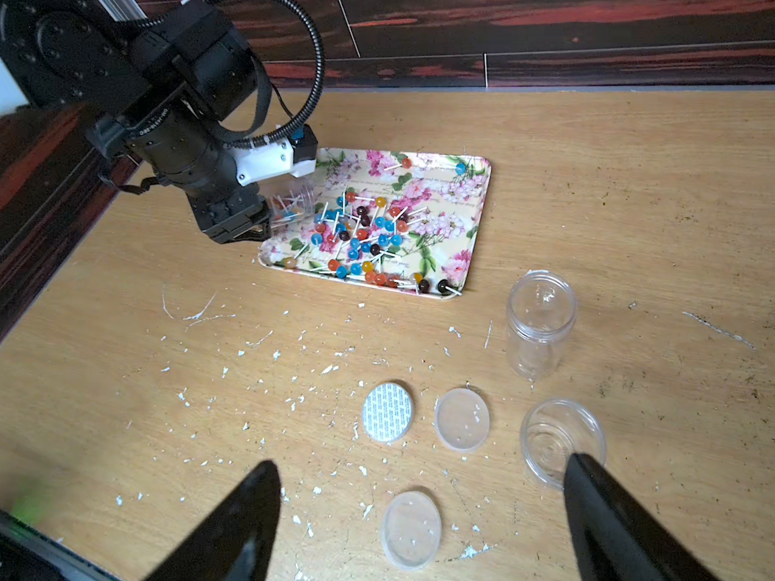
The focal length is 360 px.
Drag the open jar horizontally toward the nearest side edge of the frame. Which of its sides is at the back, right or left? Left.
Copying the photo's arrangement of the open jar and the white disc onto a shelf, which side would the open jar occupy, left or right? Right.
